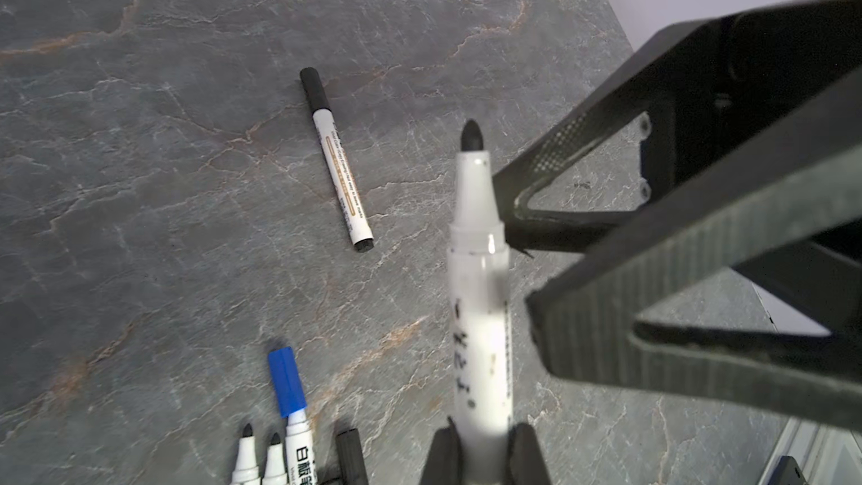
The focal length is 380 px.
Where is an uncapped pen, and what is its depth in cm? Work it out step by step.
Position in the image: (481, 348)
Edge pixels: (453, 349), (511, 348)
Span in the image = √((511 − 453)² + (349 − 348)²) = 58 px
True span ≈ 1.3 cm
Depth = focal length × true span / span in the image = 380 × 1.3 / 58 = 8.5 cm
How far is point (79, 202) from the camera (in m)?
0.20
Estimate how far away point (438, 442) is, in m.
0.09
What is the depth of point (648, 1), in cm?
64.1
